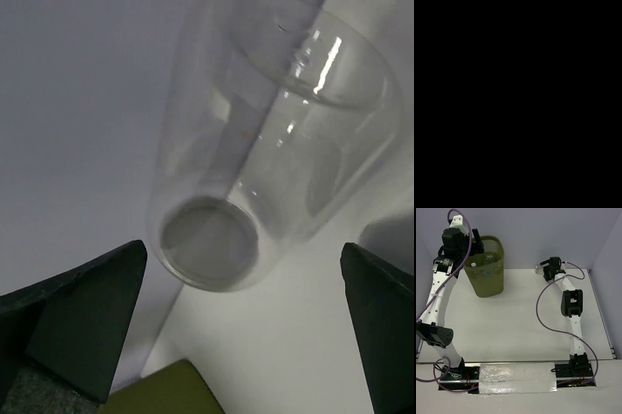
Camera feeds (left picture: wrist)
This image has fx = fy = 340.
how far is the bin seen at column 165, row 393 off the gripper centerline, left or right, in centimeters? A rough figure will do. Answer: Left: 9 centimeters.
